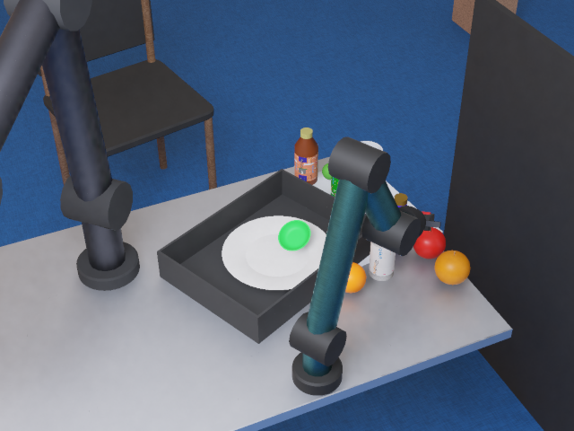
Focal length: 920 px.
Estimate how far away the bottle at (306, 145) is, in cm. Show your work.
Physical size ≈ 13.6 cm
Endpoints: (306, 127), (306, 180)
Size in pixels = 180 - 127 = 53 px
Distance = focal length × physical size / size in pixels = 920 × 13.6 / 53 = 236.1 cm
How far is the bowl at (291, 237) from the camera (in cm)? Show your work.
Physical size ≈ 7.6 cm
Endpoints: (282, 247), (306, 223)
Size in pixels = √((306 - 282)² + (247 - 223)²) = 34 px
Distance = focal length × physical size / size in pixels = 920 × 7.6 / 34 = 205.6 cm
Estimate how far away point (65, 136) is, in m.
1.76
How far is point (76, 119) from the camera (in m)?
1.72
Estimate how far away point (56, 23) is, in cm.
154.8
